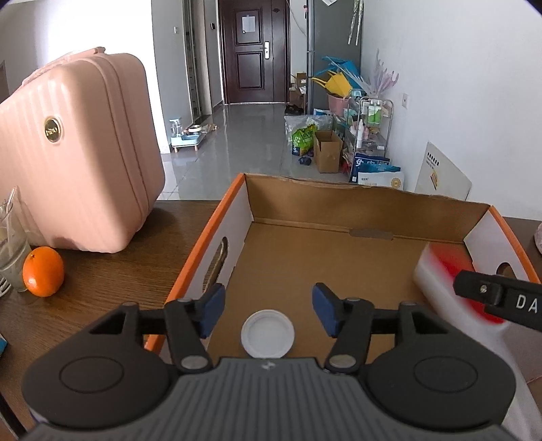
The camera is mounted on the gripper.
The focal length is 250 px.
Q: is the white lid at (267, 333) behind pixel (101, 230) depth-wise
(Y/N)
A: N.
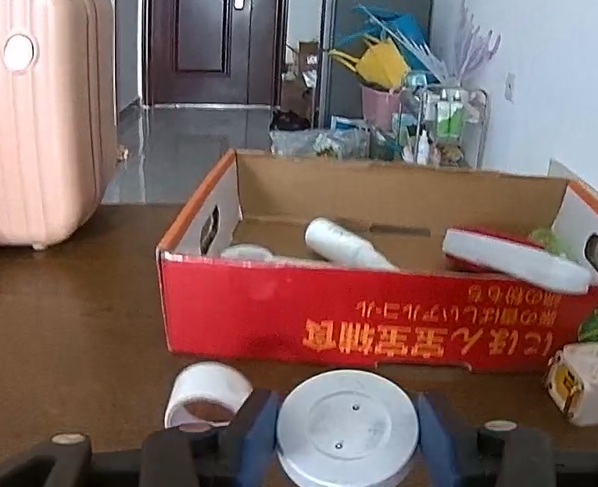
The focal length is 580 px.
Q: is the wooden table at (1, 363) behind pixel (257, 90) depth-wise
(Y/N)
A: N.
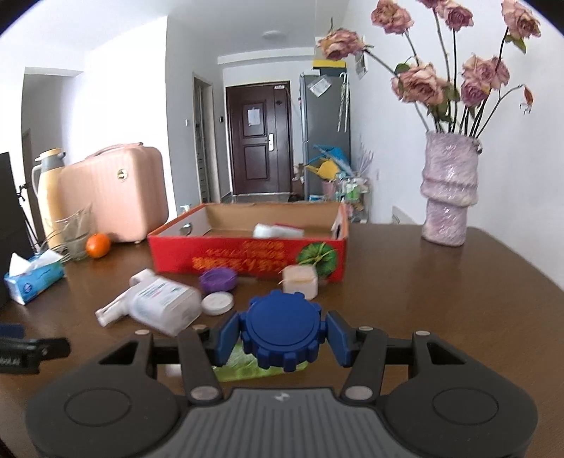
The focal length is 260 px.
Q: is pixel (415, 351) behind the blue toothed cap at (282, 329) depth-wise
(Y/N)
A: N.
